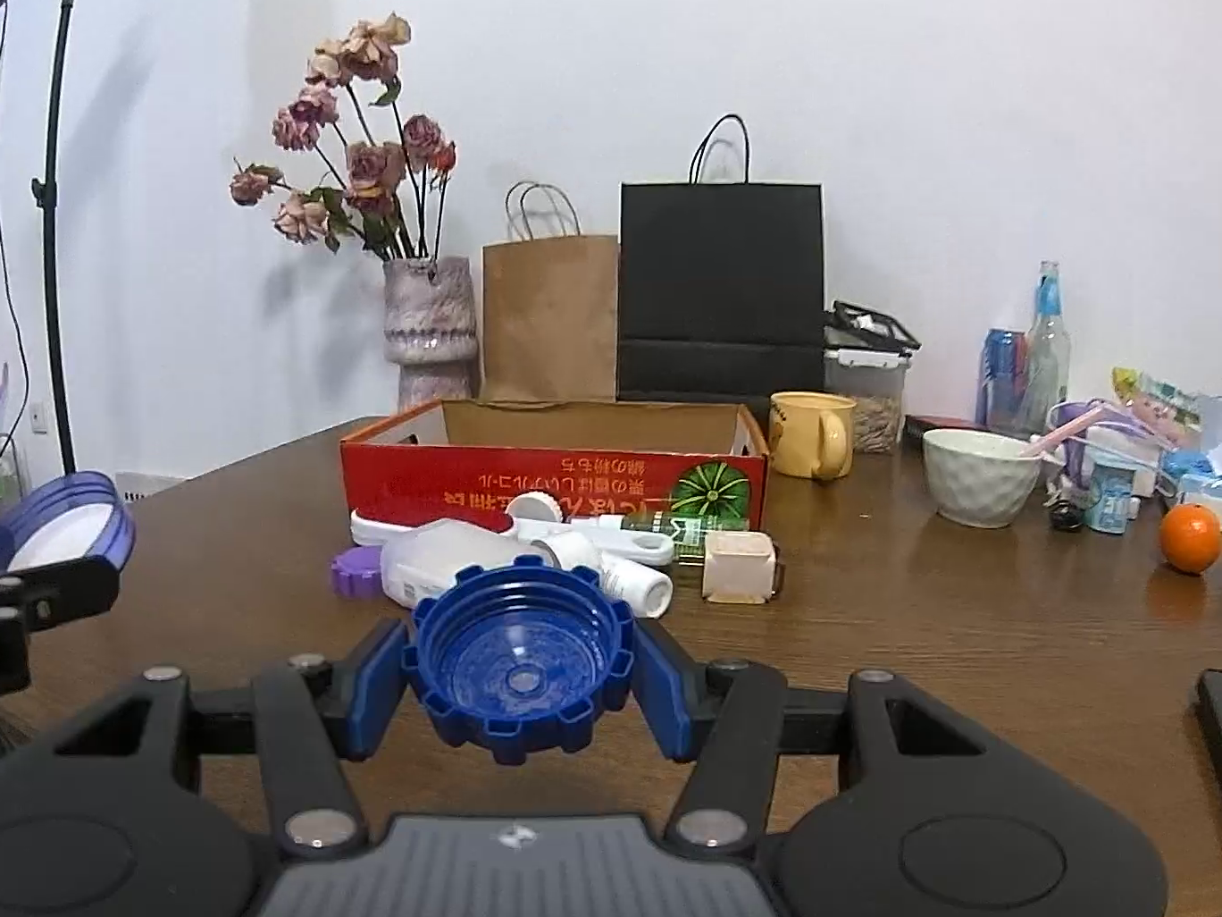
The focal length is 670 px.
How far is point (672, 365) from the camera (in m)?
0.80
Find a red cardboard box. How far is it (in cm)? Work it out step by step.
Position in the image: (446, 454)
Opposite edges: (340, 458), (766, 467)
Apparent span = √((766 - 340)² + (467 - 458)²) = 426 px
Physical span ≈ 33.2 cm
Depth = focal length · physical span / apparent span = 670 · 33.2 / 426 = 52.2 cm
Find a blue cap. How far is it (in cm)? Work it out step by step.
Position in the image: (515, 660)
Opposite edges: (411, 685), (632, 632)
Apparent span = √((632 - 411)² + (685 - 632)²) = 227 px
Physical span ≈ 4.6 cm
Depth = focal length · physical span / apparent span = 670 · 4.6 / 227 = 13.6 cm
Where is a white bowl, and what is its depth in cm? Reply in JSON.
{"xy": [976, 474], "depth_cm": 46.1}
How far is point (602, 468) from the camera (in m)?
0.48
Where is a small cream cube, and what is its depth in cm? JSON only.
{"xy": [739, 571], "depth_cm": 38.5}
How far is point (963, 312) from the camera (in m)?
0.74
